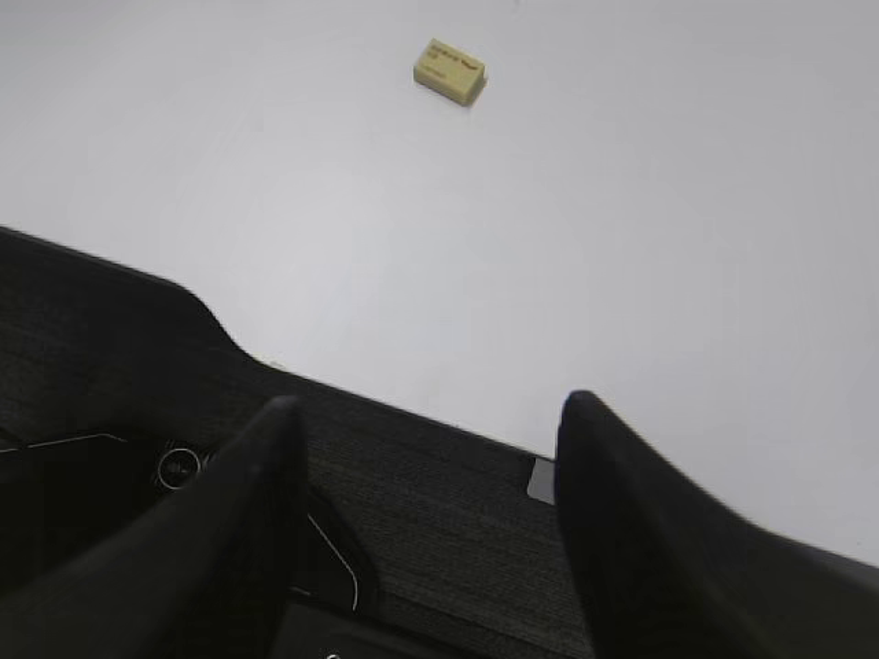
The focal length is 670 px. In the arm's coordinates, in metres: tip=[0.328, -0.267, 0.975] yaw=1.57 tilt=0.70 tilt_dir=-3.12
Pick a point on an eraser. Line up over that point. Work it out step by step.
Eraser: at (447, 69)
Where the gripper would land: (433, 486)
Offset right in the image ≈ 0.008 m
Offset up in the image ≈ 0.202 m
Image right, in the arm's axes = (cos(yaw), sin(yaw)) = (cos(1.57), sin(1.57)) = (0.001, 1.000)
Image up, in the arm's axes = (-sin(yaw), cos(yaw)) = (-1.000, 0.001)
Move = offset right × image right + offset up × image up = 0.008 × (0.001, 1.000) + 0.202 × (-1.000, 0.001) = (-0.202, 0.008) m
Goal = tip + move = (0.328, -0.267) + (-0.202, 0.008) = (0.126, -0.259) m
Distance to move = √((-0.202)² + 0.008²) = 0.202 m
Lined up before moving (within 0.02 m)? 0.202 ≥ 0.02, so no
